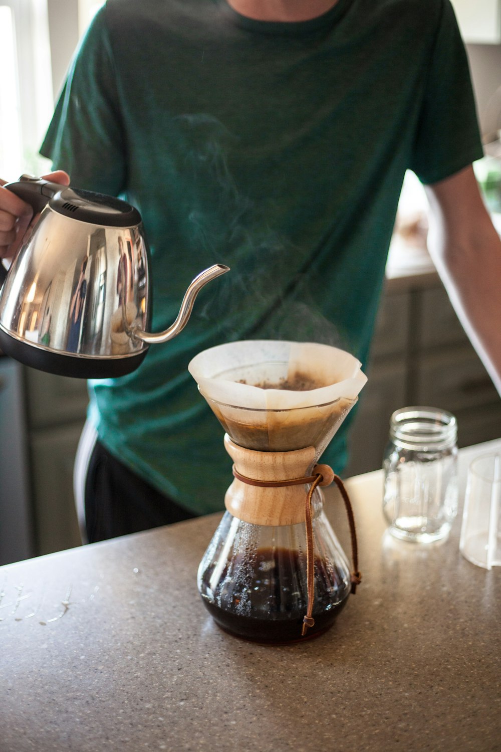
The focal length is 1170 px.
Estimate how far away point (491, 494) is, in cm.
109.0
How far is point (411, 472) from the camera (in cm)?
116.4
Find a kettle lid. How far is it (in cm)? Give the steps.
Pixel: (94, 208)
Endpoints: (50, 198), (141, 218)
Size in the image = √((141 − 50)² + (218 − 198)²) = 93 px
Actual size ≈ 7.7 cm
Depth = focal length × actual size / size in the image = 1170 × 7.7 / 93 = 96.9 cm
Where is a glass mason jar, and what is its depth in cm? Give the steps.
Pixel: (421, 475)
Endpoints: (418, 541), (424, 407)
Size in the image = √((424 − 418)² + (541 − 407)²) = 134 px
Actual size ≈ 13.2 cm
Depth = focal length × actual size / size in the image = 1170 × 13.2 / 134 = 115.3 cm
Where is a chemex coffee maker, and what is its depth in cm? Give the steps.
Pixel: (276, 487)
Endpoints: (276, 643), (278, 343)
Size in the image = √((278 − 276)² + (643 − 343)²) = 300 px
Actual size ≈ 24.6 cm
Depth = focal length × actual size / size in the image = 1170 × 24.6 / 300 = 95.9 cm
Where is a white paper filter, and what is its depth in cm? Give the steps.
Pixel: (273, 370)
Endpoints: (189, 371), (365, 376)
Size in the image = √((365 − 189)² + (376 − 371)²) = 176 px
Actual size ≈ 14.9 cm
Depth = focal length × actual size / size in the image = 1170 × 14.9 / 176 = 99.1 cm
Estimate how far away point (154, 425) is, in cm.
133.4
